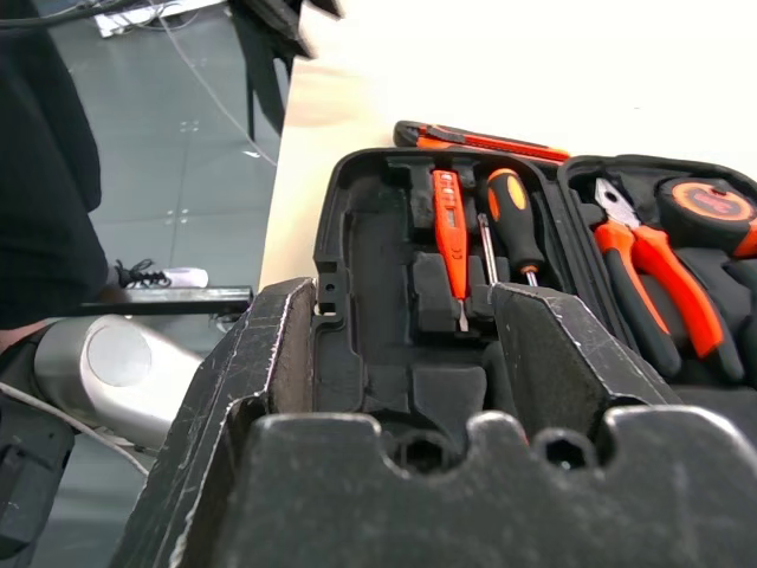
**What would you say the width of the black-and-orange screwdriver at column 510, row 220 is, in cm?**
2.2 centimeters.

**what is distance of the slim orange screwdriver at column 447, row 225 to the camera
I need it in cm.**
27.9 centimeters.

